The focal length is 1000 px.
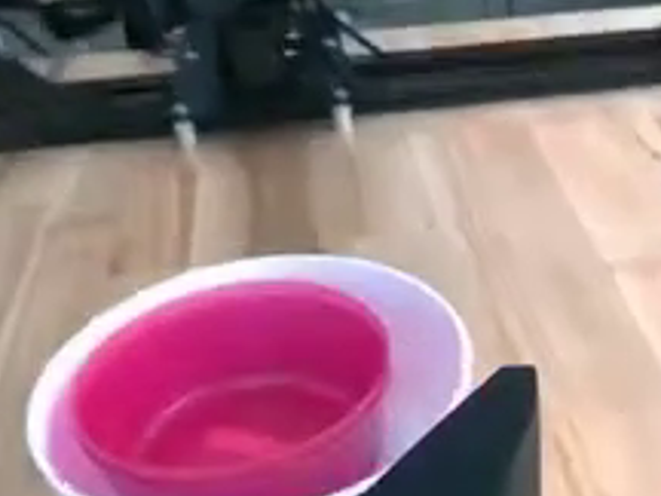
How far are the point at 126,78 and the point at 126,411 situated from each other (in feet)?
1.391

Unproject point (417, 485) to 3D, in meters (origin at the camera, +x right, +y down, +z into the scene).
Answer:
(0.007, 0.018, 0.075)

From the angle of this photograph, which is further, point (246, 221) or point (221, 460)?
point (246, 221)

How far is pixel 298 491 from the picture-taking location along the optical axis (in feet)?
1.151

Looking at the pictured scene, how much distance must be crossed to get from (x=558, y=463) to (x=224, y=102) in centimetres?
41.4

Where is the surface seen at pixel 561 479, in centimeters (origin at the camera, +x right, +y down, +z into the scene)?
(9.5, 9.5, 39.9)

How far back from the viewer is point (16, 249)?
0.624 m

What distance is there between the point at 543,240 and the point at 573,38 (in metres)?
0.307

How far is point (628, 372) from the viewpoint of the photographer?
0.449m

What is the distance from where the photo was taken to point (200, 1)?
52.0 cm

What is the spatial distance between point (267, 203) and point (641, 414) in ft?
0.960

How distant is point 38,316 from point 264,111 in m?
0.246

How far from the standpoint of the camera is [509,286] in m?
0.526

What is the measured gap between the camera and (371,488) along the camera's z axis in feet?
0.249

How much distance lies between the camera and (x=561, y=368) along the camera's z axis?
0.459 metres

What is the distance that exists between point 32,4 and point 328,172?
7.99 inches

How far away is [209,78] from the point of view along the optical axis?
73.1 centimetres

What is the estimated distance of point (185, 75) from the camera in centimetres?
74.3

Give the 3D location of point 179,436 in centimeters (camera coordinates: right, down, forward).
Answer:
(-6.0, 7.9, 44.3)
